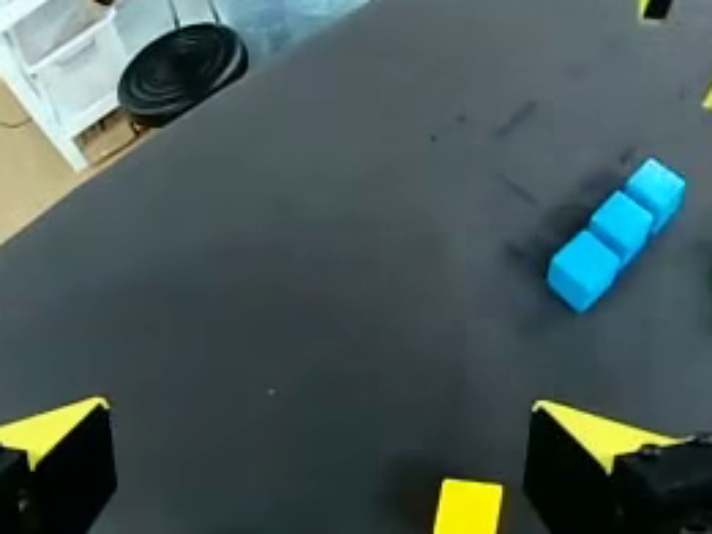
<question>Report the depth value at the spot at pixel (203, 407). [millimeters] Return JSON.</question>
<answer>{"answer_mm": 342}</answer>
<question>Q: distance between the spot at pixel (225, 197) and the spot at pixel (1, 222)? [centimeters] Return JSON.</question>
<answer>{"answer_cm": 151.8}</answer>
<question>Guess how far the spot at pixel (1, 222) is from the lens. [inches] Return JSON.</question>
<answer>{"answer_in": 61.2}</answer>
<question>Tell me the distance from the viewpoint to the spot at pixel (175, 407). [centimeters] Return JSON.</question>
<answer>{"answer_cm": 34.4}</answer>
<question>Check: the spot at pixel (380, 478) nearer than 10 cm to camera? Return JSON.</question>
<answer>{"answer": false}</answer>
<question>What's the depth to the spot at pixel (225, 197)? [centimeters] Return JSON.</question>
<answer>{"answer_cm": 42.5}</answer>
